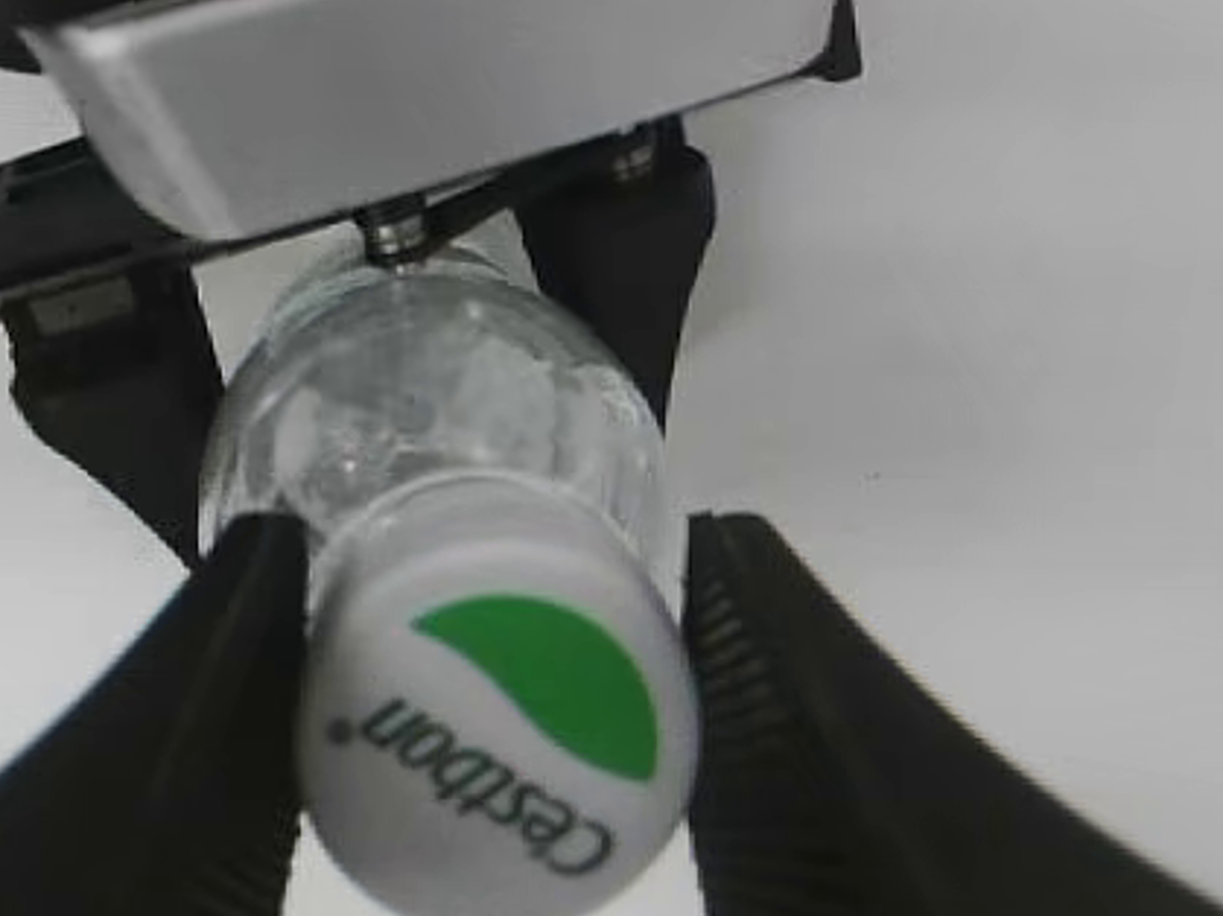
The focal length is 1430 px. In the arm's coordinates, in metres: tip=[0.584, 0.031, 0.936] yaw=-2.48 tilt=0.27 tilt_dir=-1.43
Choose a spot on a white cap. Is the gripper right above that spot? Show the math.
White cap: at (500, 745)
Going straight down, the gripper lands at: (501, 626)
Offset right in the image ≈ -0.002 m
Offset up in the image ≈ -0.003 m
Image right, in the arm's axes = (cos(yaw), sin(yaw)) = (cos(-2.48), sin(-2.48)) = (-0.789, -0.614)
Image up, in the arm's axes = (-sin(yaw), cos(yaw)) = (0.614, -0.789)
Move = offset right × image right + offset up × image up = -0.002 × (-0.789, -0.614) + (-0.003) × (0.614, -0.789) = (0.000, 0.004) m
Target = tip + move = (0.584, 0.031) + (0.000, 0.004) = (0.584, 0.035) m
Length of the move = √(0.000² + 0.004²) = 0.004 m
Lined up (within 0.02 m)? 0.004 < 0.02, so yes
